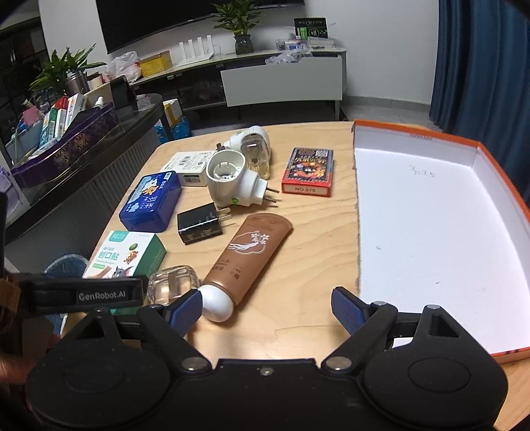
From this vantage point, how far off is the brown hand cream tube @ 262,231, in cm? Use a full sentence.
In camera coordinates, the brown hand cream tube @ 262,231 has a depth of 23.2 cm.

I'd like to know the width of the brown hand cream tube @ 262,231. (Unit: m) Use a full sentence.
The real width of the brown hand cream tube @ 262,231 is roughly 0.036 m.

